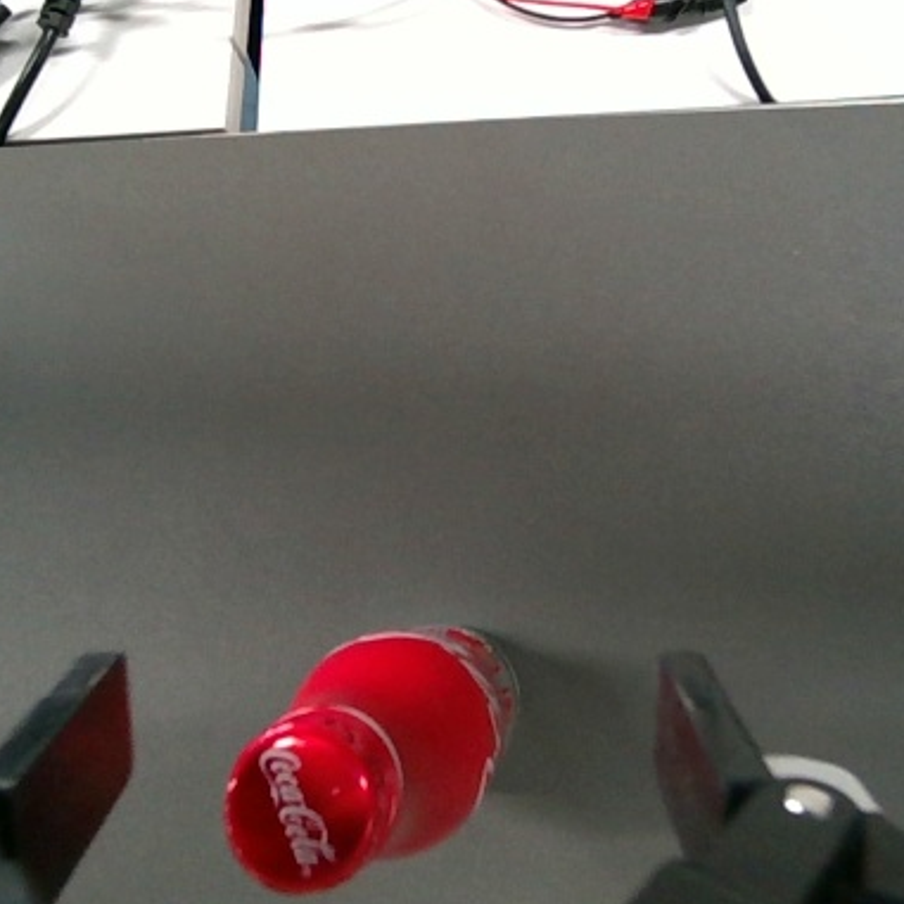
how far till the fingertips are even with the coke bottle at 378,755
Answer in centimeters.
Approx. 1.6cm.
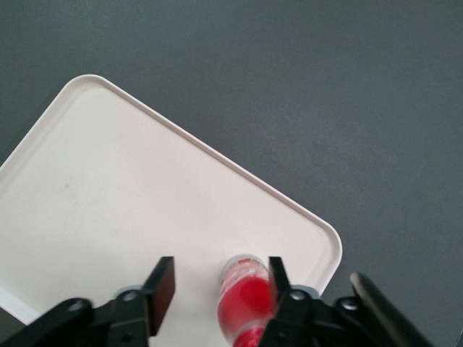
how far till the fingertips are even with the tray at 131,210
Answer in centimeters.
Approx. 14.8cm.
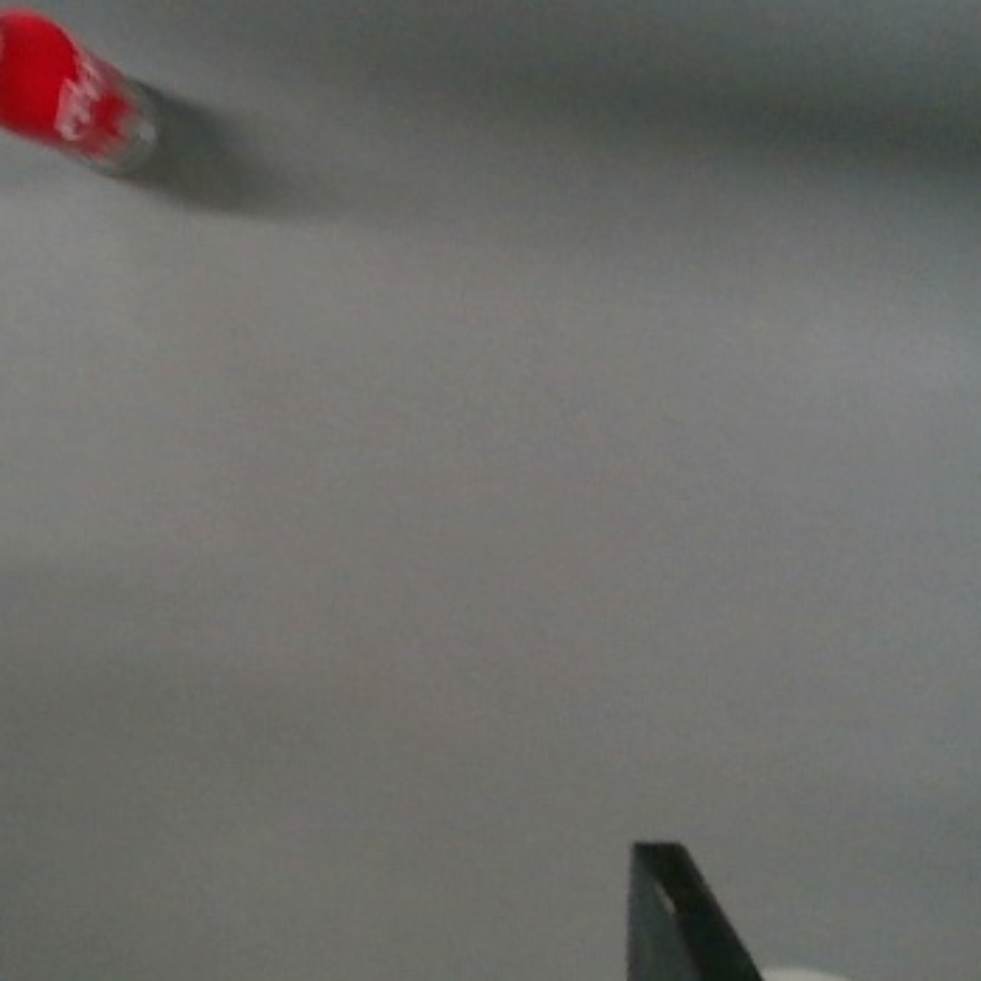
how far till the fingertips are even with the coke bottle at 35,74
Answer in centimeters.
Approx. 32.8cm.
